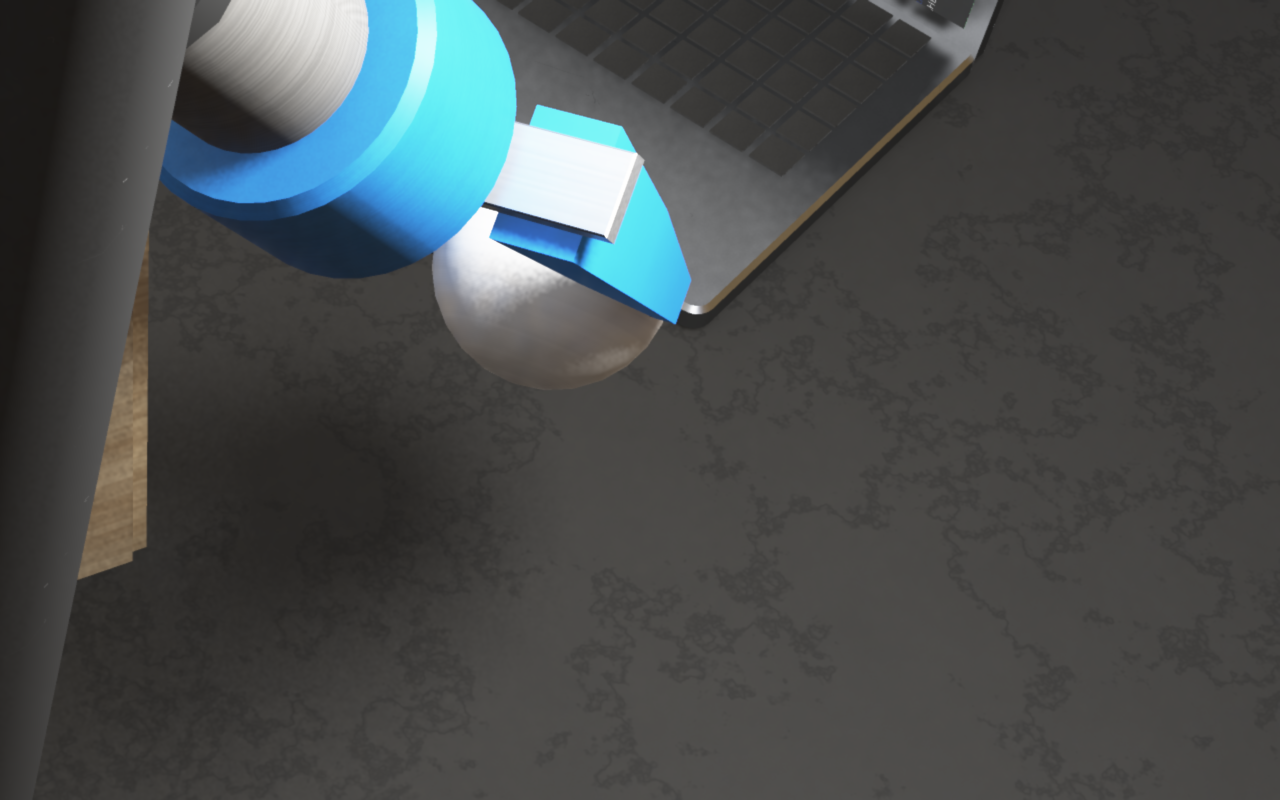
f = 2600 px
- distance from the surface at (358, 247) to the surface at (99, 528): 29.4 cm
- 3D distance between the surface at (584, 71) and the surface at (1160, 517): 28.5 cm
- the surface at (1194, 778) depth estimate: 86.6 cm
